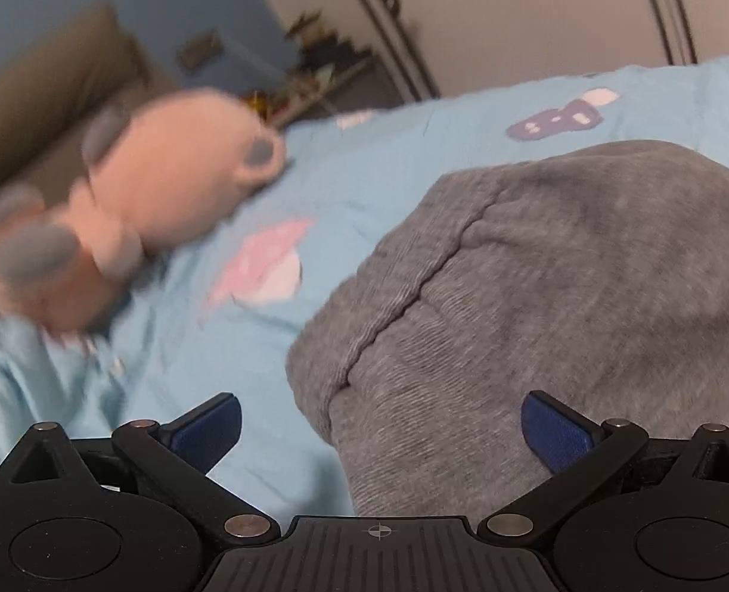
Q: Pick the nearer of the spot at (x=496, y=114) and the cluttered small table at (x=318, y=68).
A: the spot at (x=496, y=114)
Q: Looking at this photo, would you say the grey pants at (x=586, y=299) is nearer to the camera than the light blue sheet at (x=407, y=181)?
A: yes
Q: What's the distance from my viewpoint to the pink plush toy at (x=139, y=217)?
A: roughly 49.8cm
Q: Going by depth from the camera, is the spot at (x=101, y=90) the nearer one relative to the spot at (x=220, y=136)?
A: no
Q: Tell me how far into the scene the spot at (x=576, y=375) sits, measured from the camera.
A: roughly 13.1cm
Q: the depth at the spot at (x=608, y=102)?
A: roughly 30.5cm
